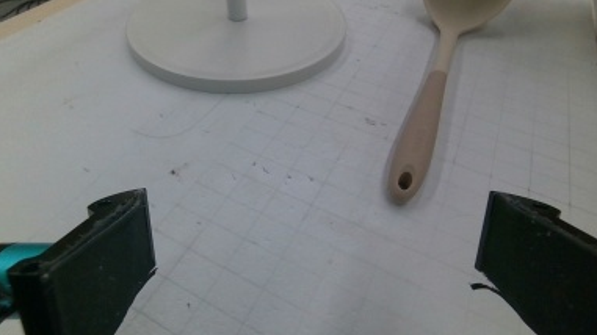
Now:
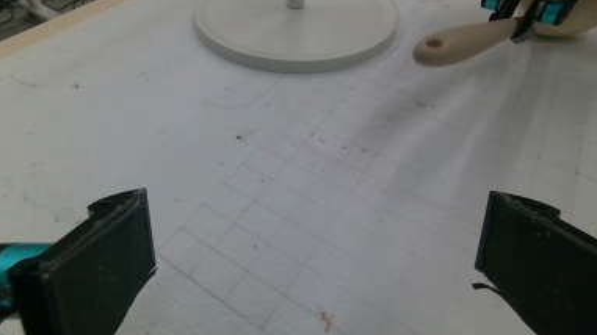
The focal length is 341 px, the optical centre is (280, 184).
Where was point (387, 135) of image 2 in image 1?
[336, 159]
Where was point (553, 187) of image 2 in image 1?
hidden
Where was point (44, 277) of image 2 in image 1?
on the gripper
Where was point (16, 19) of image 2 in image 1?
out of view
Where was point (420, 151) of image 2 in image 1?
[371, 175]
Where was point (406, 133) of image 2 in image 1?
[356, 156]
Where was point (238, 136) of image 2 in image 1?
[173, 171]
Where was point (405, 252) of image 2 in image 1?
[355, 298]
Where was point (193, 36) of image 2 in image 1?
[126, 55]
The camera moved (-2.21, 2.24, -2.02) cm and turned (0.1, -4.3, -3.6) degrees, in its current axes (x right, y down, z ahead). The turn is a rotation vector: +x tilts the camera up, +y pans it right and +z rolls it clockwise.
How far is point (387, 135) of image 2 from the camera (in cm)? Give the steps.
Same point in image 1: (336, 159)
Lens distortion: small
Without the rotation = (336, 159) rotated by (-0.1, 4.3, 3.6) degrees = (364, 164)
Disparity in y = 164 - 135 = 29 px
Pixels from centre = 164 - 184 = -20 px
Depth = (focal length * move down - pixels from centre * move ahead) / disparity = (341 * 2.24 - (-20) * (-2.02)) / 29 = (763.84 - 40.4) / 29 = 723.44 / 29 = 24.9 cm
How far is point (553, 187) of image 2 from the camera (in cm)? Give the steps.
Same point in image 1: hidden, so can't triangulate
Depth by eye ≈ 21.9 cm
